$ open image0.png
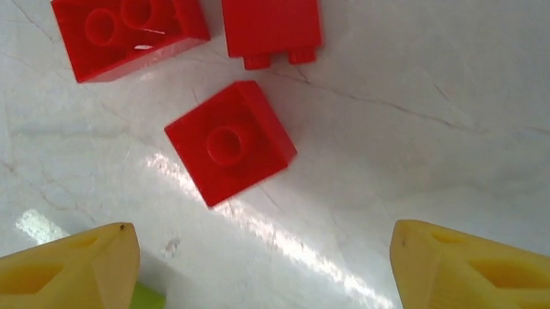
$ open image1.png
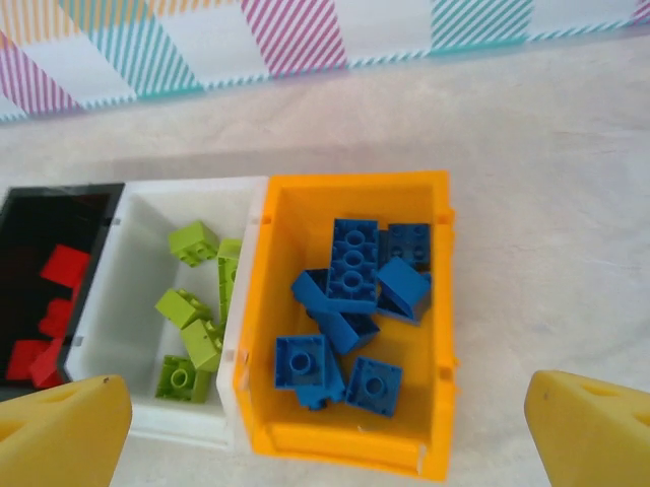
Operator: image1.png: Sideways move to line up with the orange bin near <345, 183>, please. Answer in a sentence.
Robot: The lateral shift required before the jaws line up with the orange bin near <345, 183> is 1.4 centimetres to the right.
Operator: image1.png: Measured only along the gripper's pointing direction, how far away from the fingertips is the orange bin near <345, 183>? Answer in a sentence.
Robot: The remaining forward travel before the fingers are even with the orange bin near <345, 183> is 18.5 centimetres.
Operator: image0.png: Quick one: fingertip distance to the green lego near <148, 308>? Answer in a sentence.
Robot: Measured from the fingertips, the green lego near <148, 308> is 8.9 centimetres away.
